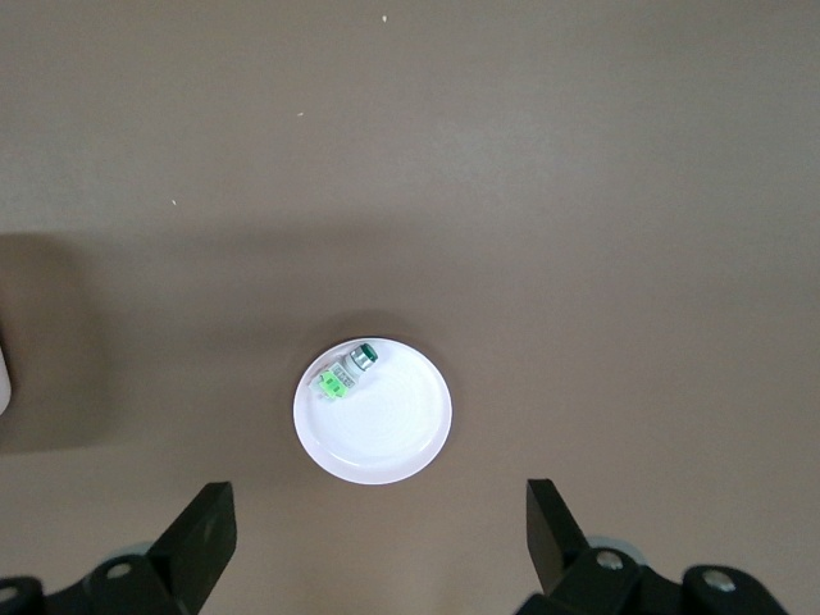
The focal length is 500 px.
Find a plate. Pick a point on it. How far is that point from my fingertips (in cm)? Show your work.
Where the fingertips would meet: pixel (380, 490), depth ~ 16.4 cm
Plate: pixel (374, 436), depth ~ 60.1 cm
Forward = object depth - fingertip depth = 60.1 - 16.4 = 43.7 cm
Right of the fingertips ~ -3.5 cm
Down from the fingertips ~ 9.4 cm
Total distance = sqrt(forward**2 + right**2 + down**2) = sqrt(43.7**2 + (-3.5)**2 + 9.4**2) = 44.8 cm
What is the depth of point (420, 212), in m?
0.547
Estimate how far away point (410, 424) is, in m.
0.599
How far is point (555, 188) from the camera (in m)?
0.546
